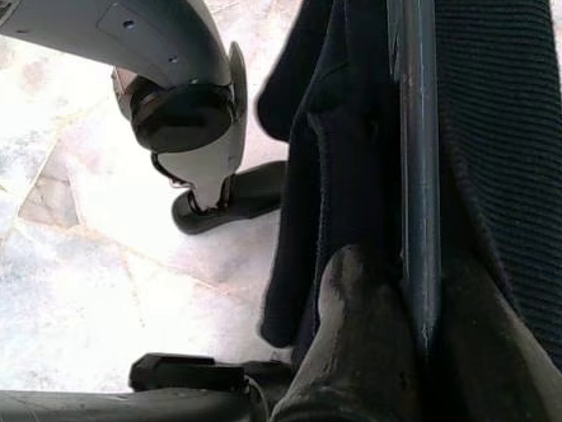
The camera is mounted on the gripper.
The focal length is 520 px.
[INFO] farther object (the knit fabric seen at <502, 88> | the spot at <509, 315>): the knit fabric seen at <502, 88>
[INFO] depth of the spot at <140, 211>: 75.2 centimeters
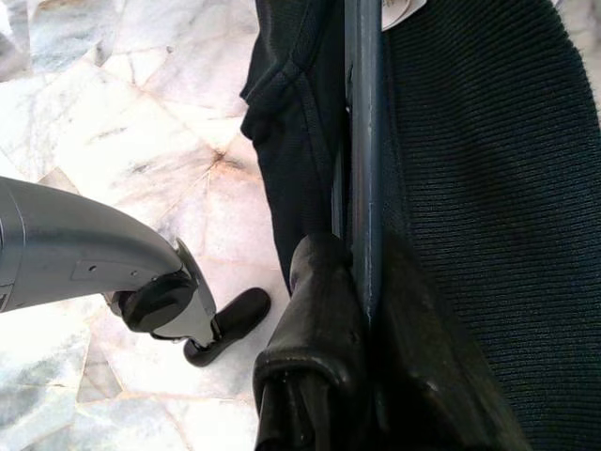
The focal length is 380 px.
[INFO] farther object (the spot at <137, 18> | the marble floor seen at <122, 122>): the spot at <137, 18>
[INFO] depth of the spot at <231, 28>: 106.0 centimeters
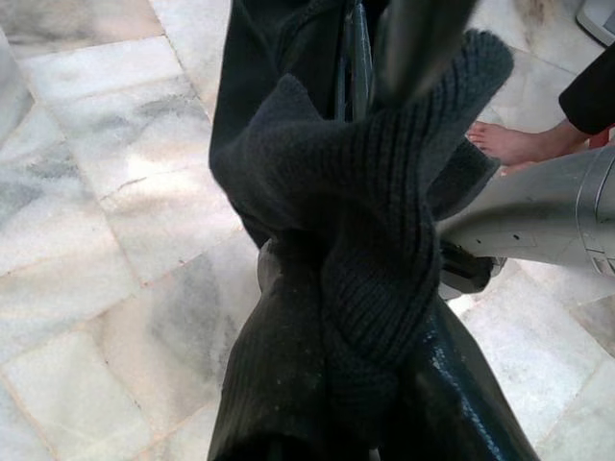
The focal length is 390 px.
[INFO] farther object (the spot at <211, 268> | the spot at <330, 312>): the spot at <211, 268>
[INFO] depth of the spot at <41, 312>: 69.2 centimeters
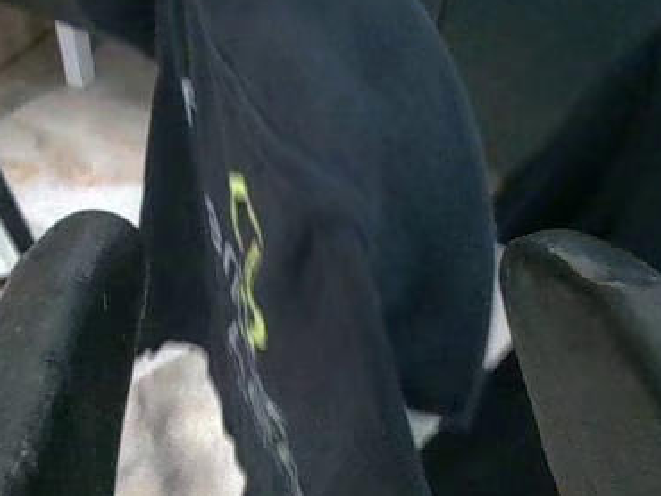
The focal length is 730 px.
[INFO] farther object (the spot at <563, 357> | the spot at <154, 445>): the spot at <154, 445>
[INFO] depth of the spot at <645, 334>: 7.2 centimeters
